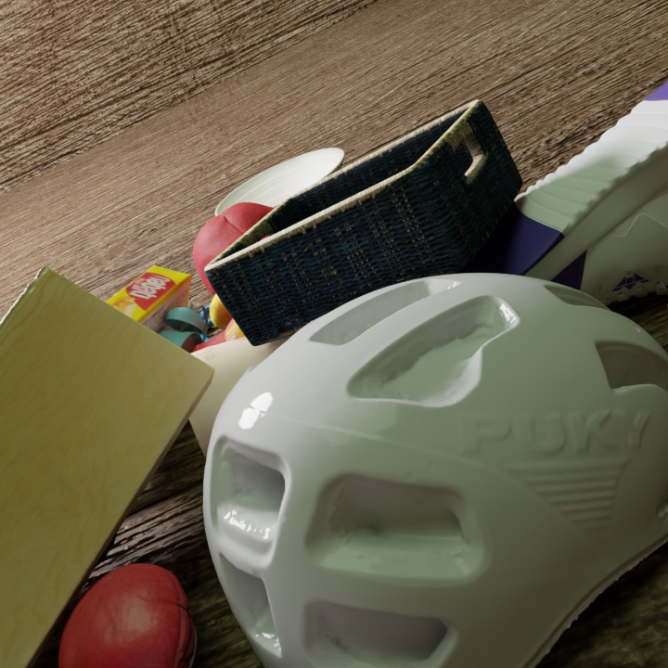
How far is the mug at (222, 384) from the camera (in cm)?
65.6
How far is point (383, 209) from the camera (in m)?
0.560
